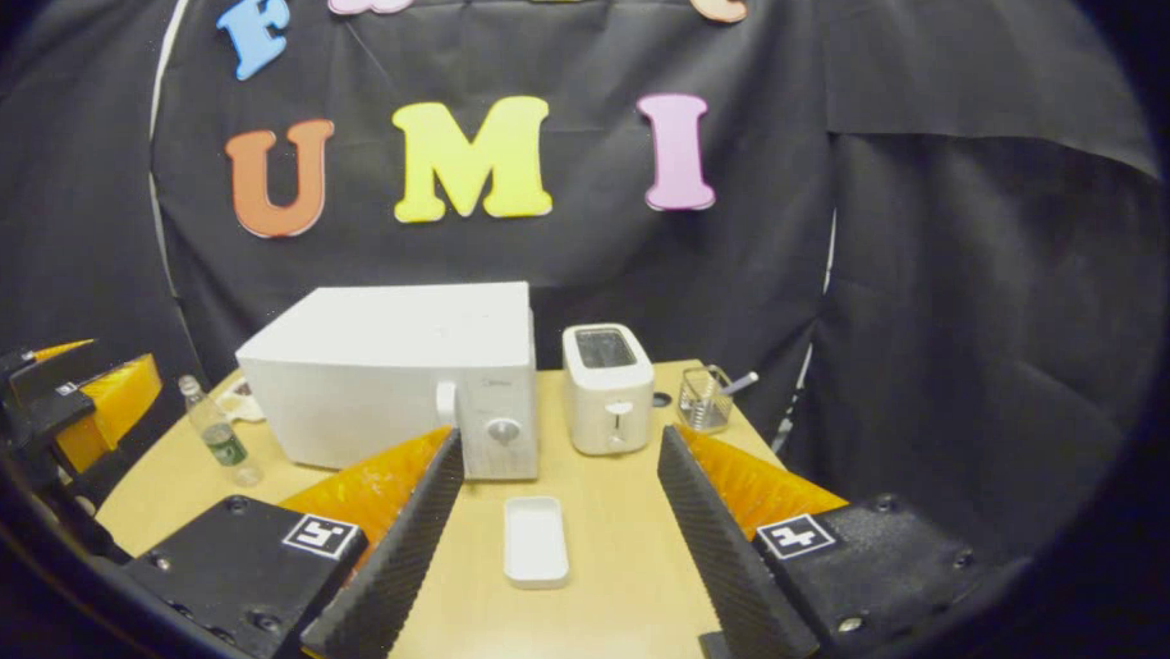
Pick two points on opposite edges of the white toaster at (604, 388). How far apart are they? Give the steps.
Physical size ≈ 12.7 cm
Opposite edges: (568, 392), (652, 385)
Apparent size = √((652 - 568)² + (392 - 385)²) = 84 px
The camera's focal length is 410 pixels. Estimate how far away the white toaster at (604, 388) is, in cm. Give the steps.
Depth = focal length × physical size / apparent size = 410 × 12.7 / 84 = 62.0 cm
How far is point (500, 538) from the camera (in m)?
0.437
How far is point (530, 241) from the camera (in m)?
0.948
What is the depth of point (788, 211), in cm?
90.6
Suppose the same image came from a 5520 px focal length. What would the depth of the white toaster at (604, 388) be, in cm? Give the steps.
Depth = focal length × physical size / apparent size = 5520 × 12.7 / 84 = 834.6 cm
